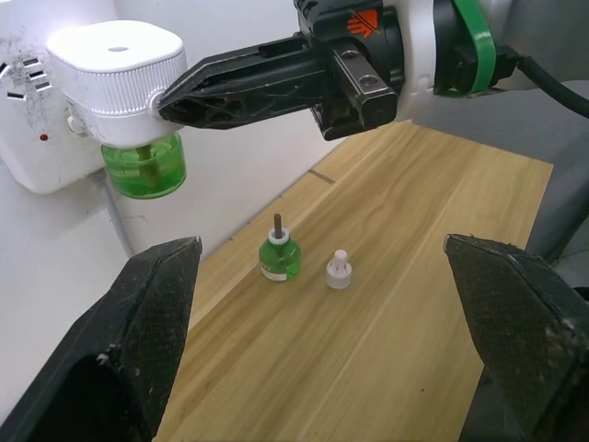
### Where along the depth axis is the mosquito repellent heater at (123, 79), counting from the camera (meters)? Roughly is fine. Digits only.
0.15

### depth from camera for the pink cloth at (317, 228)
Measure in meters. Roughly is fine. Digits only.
not in frame

